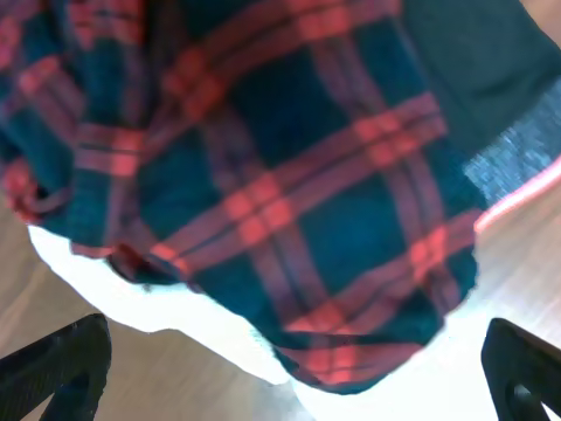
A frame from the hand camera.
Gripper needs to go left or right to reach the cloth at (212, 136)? Left, judging by the image.
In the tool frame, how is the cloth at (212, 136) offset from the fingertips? You'd move 4.5 centimeters to the left, 2.3 centimeters up and 12.5 centimeters forward.
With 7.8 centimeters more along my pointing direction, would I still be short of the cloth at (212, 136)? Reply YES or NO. YES
